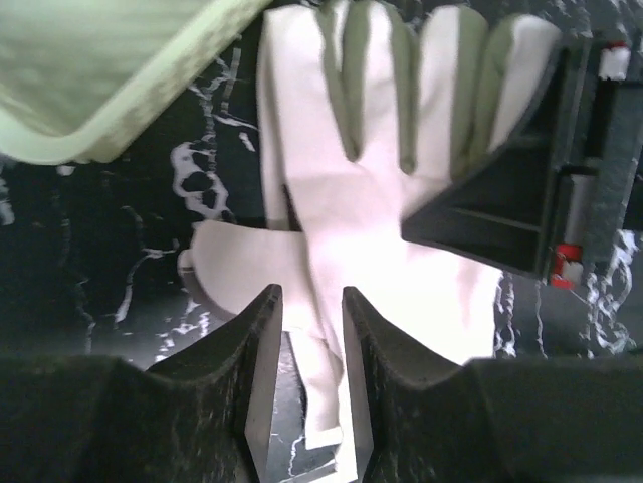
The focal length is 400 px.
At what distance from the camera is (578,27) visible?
291 millimetres

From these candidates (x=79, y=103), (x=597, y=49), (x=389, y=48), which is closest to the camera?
(x=597, y=49)

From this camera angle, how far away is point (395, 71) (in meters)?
0.220

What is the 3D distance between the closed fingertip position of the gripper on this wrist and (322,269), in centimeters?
6.7

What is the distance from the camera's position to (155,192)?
0.205m

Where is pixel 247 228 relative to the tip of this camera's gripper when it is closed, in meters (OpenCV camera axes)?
(-0.036, -0.027, 0.068)

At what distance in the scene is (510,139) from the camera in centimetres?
17.3

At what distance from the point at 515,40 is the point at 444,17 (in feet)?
0.140

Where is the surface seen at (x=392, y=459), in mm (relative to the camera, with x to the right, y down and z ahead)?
(12, 34, 62)

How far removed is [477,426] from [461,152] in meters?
0.196

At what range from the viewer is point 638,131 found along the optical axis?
5.39 inches

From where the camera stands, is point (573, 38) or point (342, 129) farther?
point (342, 129)

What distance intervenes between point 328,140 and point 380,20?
7.2 cm

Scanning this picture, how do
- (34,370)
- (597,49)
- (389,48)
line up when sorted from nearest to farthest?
1. (34,370)
2. (597,49)
3. (389,48)

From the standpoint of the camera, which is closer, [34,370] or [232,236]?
[34,370]

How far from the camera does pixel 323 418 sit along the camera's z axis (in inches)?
9.11

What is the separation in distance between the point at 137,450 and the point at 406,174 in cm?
21.0

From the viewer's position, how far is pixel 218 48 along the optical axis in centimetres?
19.9

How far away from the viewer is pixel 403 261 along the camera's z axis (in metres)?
0.238

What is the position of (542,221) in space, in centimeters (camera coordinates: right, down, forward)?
(9.9, -1.0, 16.9)

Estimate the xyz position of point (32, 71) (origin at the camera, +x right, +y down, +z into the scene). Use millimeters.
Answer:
(-132, -81, 182)

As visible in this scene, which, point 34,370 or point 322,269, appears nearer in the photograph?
point 34,370

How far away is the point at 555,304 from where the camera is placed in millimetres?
296

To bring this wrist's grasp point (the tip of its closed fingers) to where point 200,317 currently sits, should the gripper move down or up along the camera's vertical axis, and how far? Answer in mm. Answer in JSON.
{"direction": "down", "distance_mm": 21}

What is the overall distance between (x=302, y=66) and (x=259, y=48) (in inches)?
1.28

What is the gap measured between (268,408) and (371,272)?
0.434 ft

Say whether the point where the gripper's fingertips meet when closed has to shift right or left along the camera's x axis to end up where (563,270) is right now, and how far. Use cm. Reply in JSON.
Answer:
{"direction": "right", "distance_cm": 10.6}
